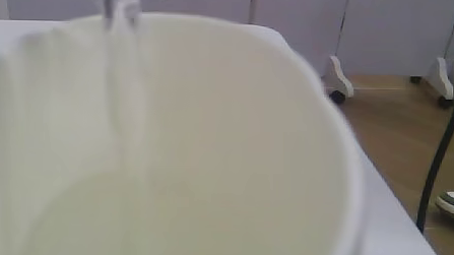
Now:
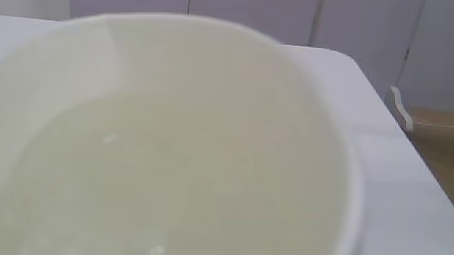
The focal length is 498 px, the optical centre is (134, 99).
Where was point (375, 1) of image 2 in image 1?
out of view
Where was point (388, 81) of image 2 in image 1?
[326, 52]
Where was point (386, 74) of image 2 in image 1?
[324, 46]
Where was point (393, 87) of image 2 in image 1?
[332, 57]
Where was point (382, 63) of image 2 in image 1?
[319, 35]
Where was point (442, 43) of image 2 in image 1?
[372, 11]
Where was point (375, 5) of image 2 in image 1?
out of view
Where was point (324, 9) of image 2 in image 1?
out of view
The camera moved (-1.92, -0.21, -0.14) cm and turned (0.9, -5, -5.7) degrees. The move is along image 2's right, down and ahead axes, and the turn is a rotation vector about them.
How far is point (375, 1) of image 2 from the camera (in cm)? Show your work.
Match in image 1: out of view, so can't triangulate
Estimated depth ≈ 159.3 cm
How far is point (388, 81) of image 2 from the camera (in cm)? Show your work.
Match in image 1: (326, 52)
Lens distortion: small
Corrected for the turn = (326, 52) rotated by (-0.9, 5, 5.7) degrees = (381, 80)
Shift in x = 381 - 388 = -7 px, too small to triangulate
Estimated depth ≈ 174.0 cm
